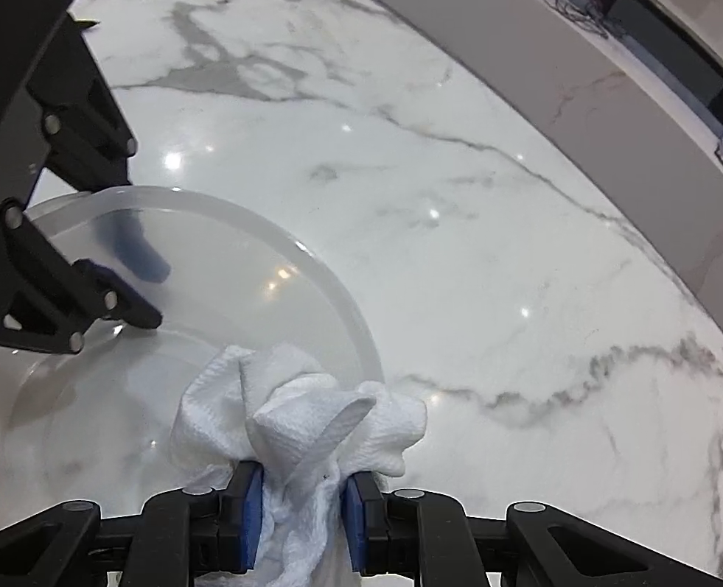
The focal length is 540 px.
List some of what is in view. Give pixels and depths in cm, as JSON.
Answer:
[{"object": "white cloth", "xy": [302, 423], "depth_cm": 11.2}]

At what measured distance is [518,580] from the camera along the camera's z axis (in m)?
0.078

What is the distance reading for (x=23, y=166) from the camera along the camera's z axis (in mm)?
150

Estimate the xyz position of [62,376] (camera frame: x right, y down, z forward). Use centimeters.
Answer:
(-13.4, 3.6, 22.0)

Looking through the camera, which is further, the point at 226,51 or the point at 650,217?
the point at 650,217

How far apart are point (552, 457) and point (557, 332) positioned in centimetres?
9.5

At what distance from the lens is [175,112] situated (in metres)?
0.344

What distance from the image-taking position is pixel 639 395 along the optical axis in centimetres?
36.5

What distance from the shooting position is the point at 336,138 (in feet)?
1.269

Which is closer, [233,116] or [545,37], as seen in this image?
[233,116]

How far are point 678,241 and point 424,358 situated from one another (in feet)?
4.077

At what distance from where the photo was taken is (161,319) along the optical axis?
0.247 meters

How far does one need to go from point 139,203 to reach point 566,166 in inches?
16.83

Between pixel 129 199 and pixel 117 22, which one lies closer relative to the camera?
pixel 129 199

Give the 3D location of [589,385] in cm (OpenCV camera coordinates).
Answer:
(15.5, 5.9, 34.8)

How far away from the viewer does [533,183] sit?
46.1 centimetres

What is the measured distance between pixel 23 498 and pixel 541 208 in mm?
416

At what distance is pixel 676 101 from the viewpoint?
1262mm
